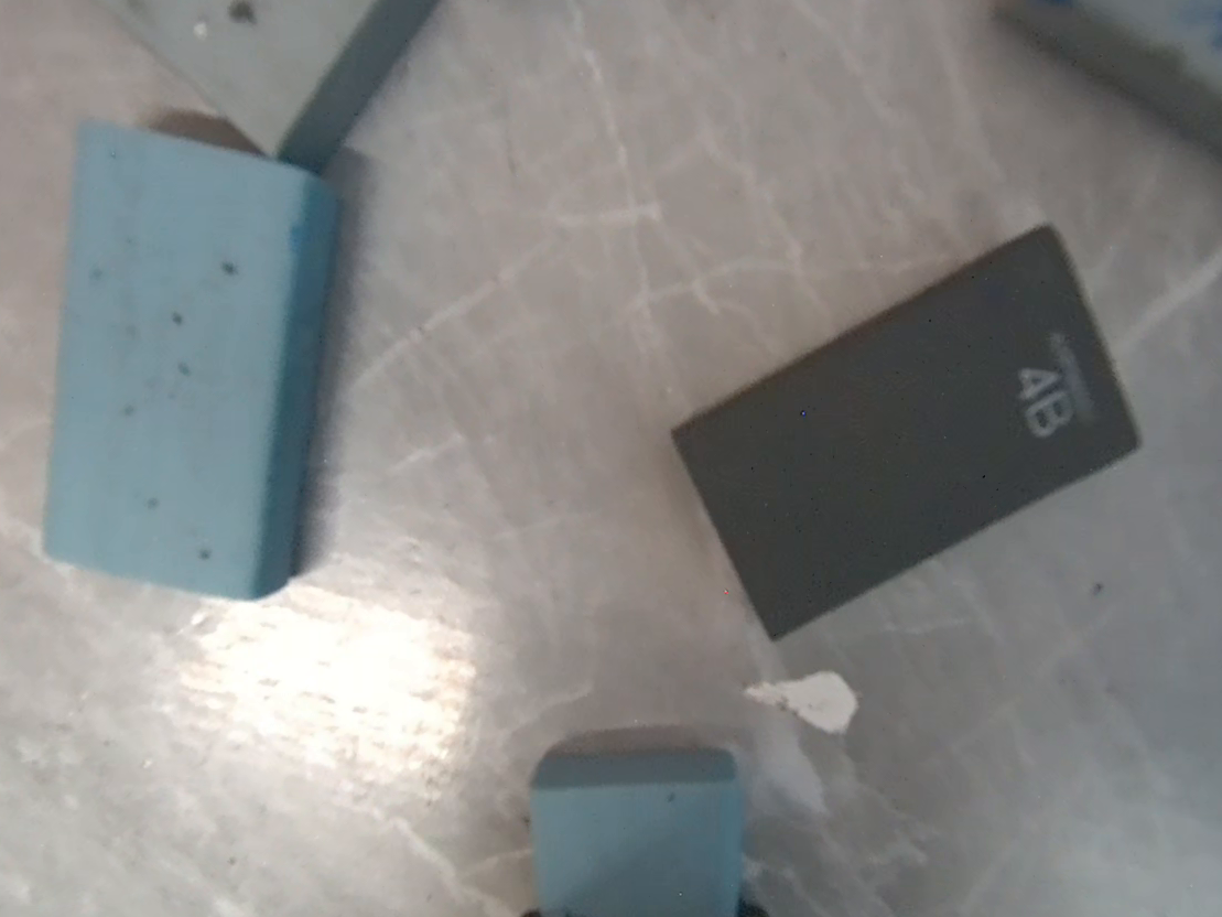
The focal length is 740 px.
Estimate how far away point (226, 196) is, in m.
0.077
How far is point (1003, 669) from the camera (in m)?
0.093
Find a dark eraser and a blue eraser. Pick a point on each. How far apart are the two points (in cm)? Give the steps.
Dark eraser: at (961, 408), depth ~ 7.9 cm
Blue eraser: at (197, 228), depth ~ 7.7 cm
Offset in the image plane ~ 8.2 cm
Depth offset = 7.9 - 7.7 = 0.2 cm
Straight-line distance = sqrt(offset in the image plane**2 + depth offset**2) = sqrt(8.2**2 + 0.2**2) = 8.2 cm
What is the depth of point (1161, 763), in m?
0.094
